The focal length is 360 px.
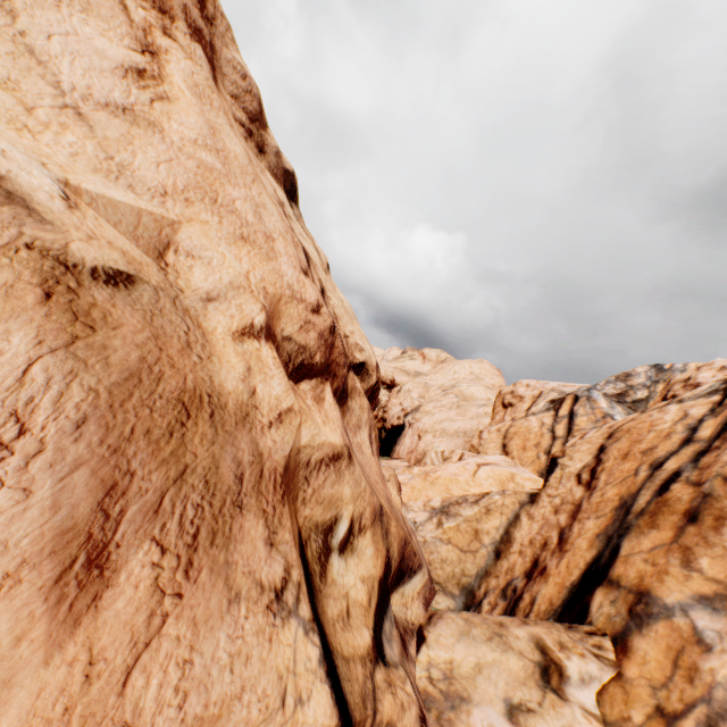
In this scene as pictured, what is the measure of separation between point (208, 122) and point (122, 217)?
2.80 meters

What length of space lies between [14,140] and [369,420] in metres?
6.84

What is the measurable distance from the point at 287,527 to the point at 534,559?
1263cm

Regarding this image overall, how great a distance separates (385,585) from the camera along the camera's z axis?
17.5ft

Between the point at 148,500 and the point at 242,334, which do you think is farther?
the point at 242,334

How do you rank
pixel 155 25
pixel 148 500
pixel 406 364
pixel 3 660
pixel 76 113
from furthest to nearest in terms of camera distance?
pixel 406 364 > pixel 155 25 > pixel 76 113 > pixel 148 500 > pixel 3 660

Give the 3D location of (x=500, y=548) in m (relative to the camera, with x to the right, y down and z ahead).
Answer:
(5.70, 7.68, 15.12)

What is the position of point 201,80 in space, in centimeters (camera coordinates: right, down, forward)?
(-252, -441, 565)

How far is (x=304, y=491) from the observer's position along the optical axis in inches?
164

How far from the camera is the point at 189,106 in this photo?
14.8 feet

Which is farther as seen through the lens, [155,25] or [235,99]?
[235,99]

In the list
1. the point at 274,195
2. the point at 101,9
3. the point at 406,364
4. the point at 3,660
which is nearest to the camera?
the point at 3,660

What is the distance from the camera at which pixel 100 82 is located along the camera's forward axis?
3.58 m

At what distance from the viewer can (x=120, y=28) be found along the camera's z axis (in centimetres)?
417

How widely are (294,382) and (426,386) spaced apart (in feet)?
125

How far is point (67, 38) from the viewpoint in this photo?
3.42m

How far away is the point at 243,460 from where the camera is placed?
10.3ft

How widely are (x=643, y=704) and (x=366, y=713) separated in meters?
5.39

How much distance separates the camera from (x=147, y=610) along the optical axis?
210 cm

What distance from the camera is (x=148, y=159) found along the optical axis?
375 centimetres

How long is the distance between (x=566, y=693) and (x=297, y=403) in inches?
292

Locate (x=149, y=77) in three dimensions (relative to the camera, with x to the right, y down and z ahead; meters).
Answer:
(-2.42, -3.22, 4.10)

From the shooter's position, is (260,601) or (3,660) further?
(260,601)
